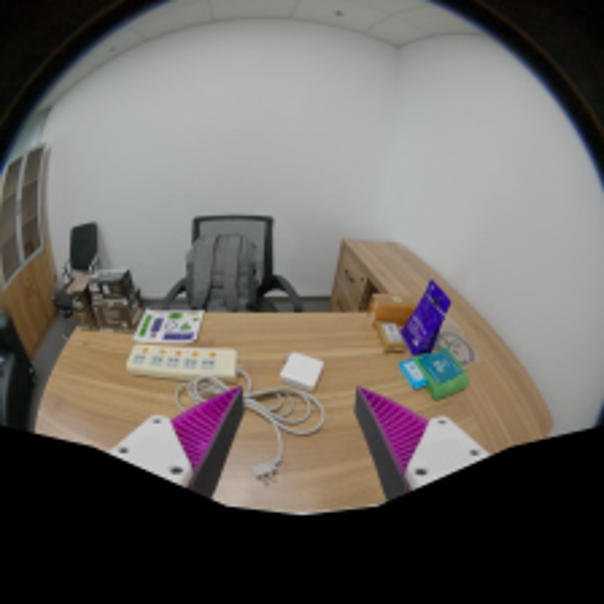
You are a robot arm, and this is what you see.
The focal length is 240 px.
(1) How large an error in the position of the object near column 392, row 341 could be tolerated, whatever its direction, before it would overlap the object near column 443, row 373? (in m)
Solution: 0.056 meters
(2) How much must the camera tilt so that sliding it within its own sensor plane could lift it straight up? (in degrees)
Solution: 33°
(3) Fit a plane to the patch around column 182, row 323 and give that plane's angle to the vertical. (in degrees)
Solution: 89°
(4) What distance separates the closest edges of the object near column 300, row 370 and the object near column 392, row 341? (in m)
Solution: 0.190 meters
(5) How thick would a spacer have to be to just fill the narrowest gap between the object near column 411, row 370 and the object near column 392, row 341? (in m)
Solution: 0.048 meters
